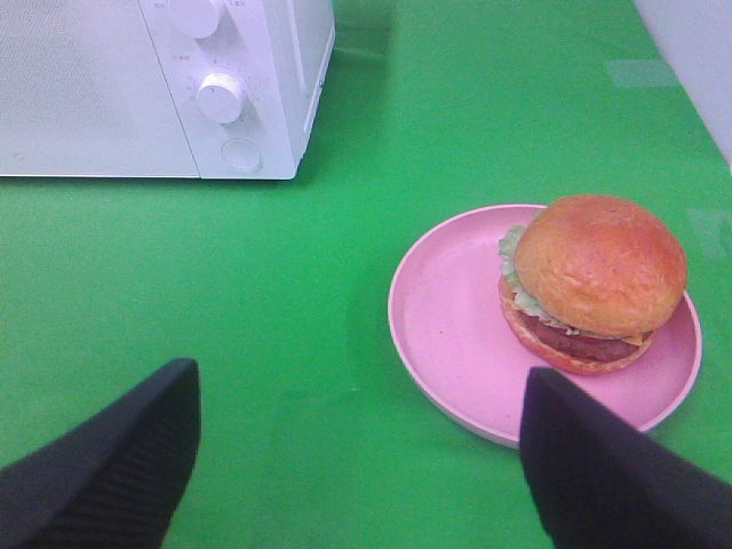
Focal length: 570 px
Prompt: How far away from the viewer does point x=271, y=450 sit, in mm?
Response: 379 mm

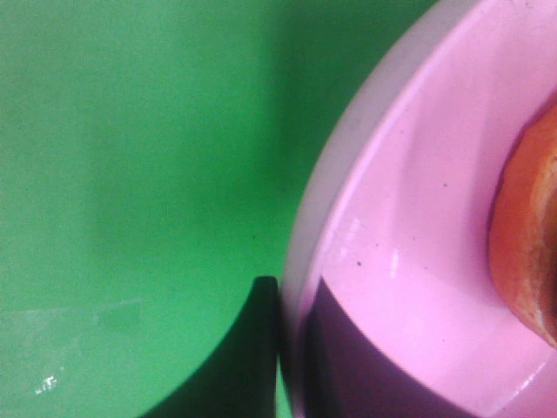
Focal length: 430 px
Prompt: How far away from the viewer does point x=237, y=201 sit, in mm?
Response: 167 mm

